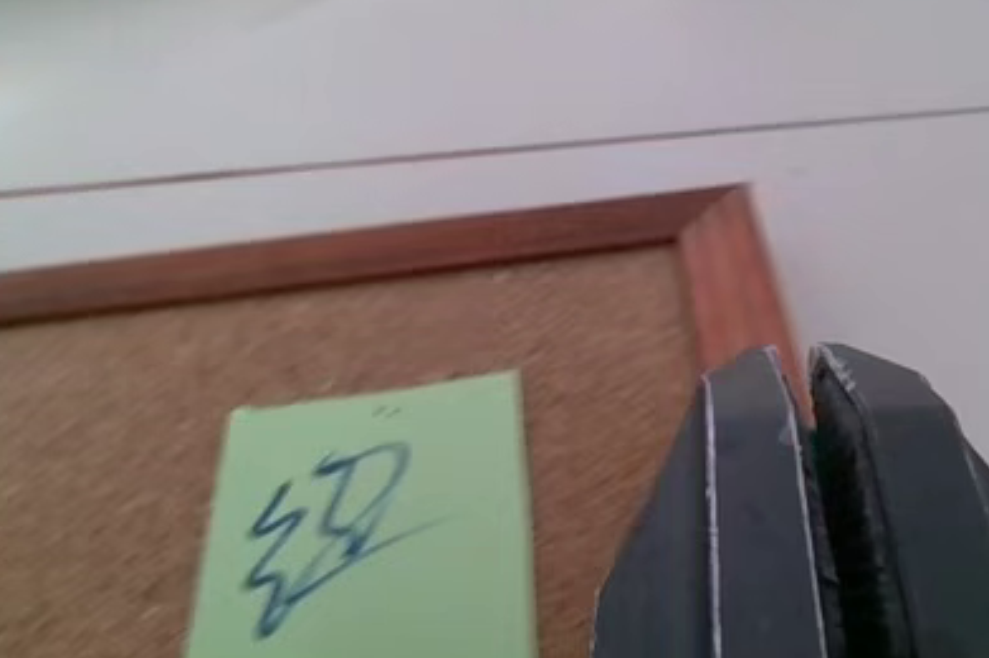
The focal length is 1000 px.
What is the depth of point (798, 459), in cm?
7.5
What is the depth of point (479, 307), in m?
0.21
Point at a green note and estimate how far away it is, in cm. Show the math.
Position in the image: (365, 616)
Endpoints: (196, 616), (529, 570)
Span in pixels = √((529 - 196)² + (616 - 570)²) = 336 px
Actual span ≈ 5.4 cm
Distance = focal length · actual span / span in pixels = 1000 · 5.4 / 336 = 16.1 cm
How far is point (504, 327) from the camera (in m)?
0.21
